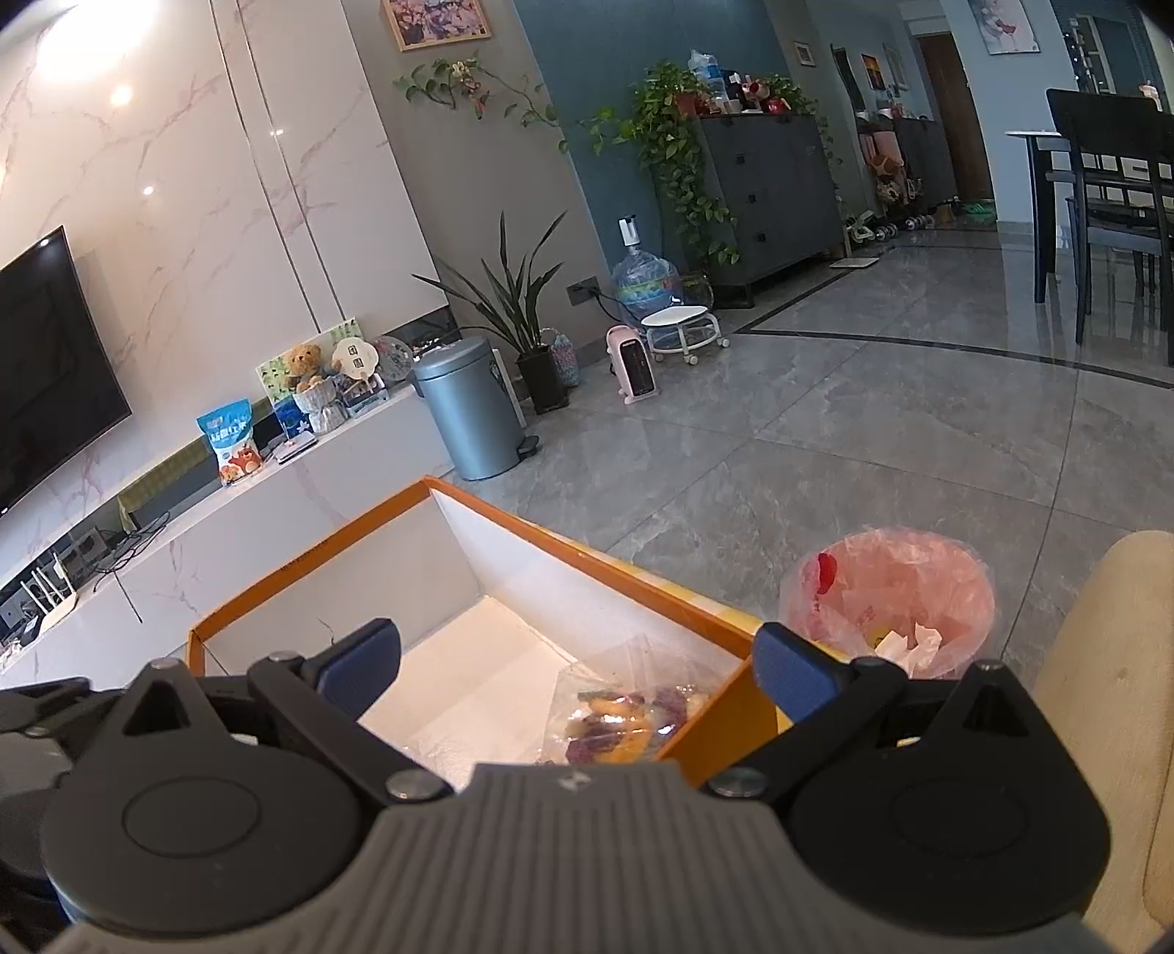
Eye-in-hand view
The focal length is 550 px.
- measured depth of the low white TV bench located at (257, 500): 141 centimetres.
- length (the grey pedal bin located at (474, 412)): 41 centimetres.
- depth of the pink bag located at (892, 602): 56 centimetres.
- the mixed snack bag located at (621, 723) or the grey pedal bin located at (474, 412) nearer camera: The mixed snack bag.
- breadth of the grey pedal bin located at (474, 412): 25 centimetres.
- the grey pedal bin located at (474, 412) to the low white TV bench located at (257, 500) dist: 69 centimetres.
